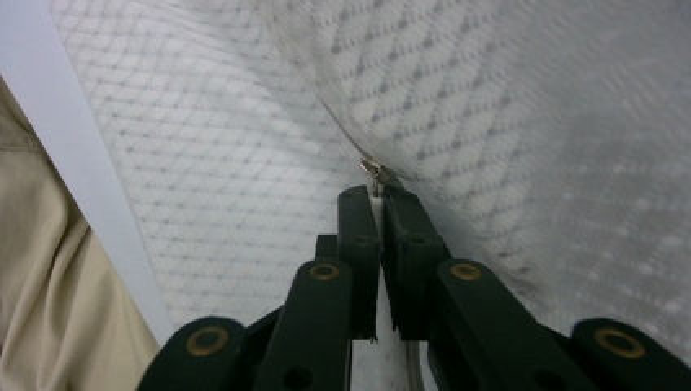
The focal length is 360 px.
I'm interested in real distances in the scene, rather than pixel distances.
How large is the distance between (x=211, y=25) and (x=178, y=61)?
18 mm

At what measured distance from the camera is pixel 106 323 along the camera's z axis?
194 mm

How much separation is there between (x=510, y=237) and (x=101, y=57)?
0.524 feet

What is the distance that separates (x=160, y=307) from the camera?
0.13 metres

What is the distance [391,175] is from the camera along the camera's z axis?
106mm

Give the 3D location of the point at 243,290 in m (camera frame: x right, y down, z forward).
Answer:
(-0.036, 0.034, 0.126)

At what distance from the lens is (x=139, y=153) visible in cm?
13.1

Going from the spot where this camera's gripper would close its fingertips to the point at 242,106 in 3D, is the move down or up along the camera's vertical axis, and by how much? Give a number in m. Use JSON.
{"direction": "up", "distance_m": 0.038}

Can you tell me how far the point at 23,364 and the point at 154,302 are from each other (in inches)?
5.34

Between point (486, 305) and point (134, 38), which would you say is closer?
point (486, 305)

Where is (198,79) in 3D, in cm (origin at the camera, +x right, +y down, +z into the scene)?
(-5.3, -4.2, 12.8)

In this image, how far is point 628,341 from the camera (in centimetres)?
4.8

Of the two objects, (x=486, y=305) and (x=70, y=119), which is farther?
(x=70, y=119)

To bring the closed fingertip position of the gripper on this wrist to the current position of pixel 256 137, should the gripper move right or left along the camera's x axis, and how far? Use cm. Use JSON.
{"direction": "left", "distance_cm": 4.0}

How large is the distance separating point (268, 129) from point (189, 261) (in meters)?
0.06

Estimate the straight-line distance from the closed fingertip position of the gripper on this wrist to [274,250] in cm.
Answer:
3.8

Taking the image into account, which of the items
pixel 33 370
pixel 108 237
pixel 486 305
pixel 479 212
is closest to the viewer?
pixel 486 305

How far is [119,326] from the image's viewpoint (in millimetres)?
194

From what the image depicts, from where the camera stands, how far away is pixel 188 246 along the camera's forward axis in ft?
0.42

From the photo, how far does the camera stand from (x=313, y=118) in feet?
0.39

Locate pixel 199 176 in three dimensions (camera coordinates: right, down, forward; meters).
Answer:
(-0.053, -0.007, 0.129)

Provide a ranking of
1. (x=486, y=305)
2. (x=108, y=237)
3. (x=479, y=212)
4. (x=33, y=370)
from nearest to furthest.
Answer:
1. (x=486, y=305)
2. (x=479, y=212)
3. (x=108, y=237)
4. (x=33, y=370)

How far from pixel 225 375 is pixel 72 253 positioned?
0.759 feet

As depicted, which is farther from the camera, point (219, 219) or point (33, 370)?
point (33, 370)

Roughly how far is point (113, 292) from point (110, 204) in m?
0.09

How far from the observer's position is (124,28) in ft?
0.43

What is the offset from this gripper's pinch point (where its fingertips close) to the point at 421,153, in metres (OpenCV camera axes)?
(0.014, -0.019, -0.007)
